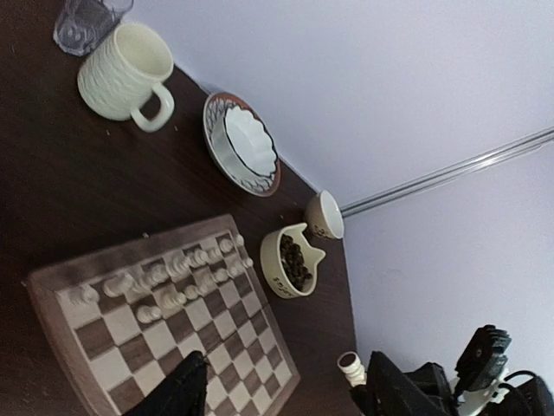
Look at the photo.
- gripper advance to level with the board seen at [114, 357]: 7.1 cm
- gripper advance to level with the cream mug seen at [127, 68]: 22.7 cm
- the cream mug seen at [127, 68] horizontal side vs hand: left
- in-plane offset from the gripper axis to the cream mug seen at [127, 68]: left: 17.0 cm / up: 12.5 cm
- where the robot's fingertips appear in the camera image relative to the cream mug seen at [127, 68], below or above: below
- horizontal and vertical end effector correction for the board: left: 15.1 cm / down: 11.0 cm
